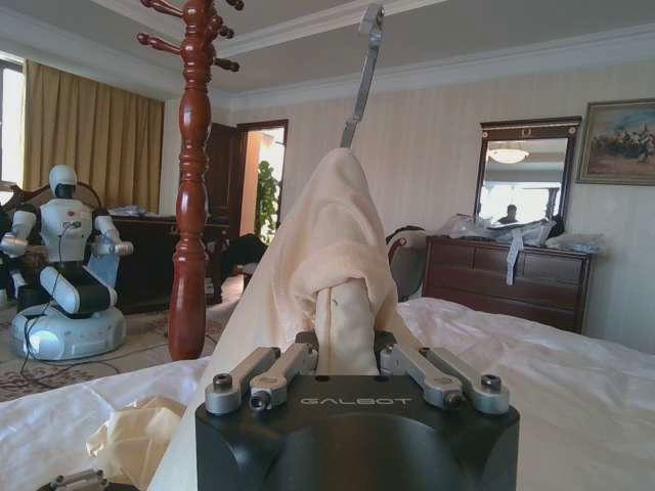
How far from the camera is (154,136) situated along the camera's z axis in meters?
5.376

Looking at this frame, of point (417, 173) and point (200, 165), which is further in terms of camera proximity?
point (417, 173)

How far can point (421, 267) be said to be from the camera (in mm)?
3686

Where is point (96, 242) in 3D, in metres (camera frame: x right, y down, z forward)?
(-1.534, -0.034, 2.703)

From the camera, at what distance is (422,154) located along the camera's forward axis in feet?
12.732

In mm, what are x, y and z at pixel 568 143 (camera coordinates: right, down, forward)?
(1913, -813, 3091)

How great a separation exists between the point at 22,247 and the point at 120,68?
9.875ft

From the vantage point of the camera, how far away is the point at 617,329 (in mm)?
2937

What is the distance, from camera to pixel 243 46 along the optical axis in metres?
3.924

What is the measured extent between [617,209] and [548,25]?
1451mm

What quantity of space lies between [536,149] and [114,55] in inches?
170.35

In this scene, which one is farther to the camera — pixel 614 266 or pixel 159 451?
pixel 614 266

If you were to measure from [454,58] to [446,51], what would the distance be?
0.528 feet

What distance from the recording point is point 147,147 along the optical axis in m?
5.325

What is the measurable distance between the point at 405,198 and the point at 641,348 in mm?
2212

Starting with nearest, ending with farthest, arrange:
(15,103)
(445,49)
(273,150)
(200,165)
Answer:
(200,165), (445,49), (15,103), (273,150)

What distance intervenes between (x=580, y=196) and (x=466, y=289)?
113.6cm

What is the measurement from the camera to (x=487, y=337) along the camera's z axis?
1.295 m

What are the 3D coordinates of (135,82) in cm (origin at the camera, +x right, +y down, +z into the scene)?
(-218.3, -193.6, 464.2)

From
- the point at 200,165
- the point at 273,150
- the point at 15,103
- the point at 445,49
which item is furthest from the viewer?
the point at 273,150

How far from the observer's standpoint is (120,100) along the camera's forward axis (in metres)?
4.959

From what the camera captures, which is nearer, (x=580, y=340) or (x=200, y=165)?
(x=200, y=165)

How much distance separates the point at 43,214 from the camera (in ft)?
8.001
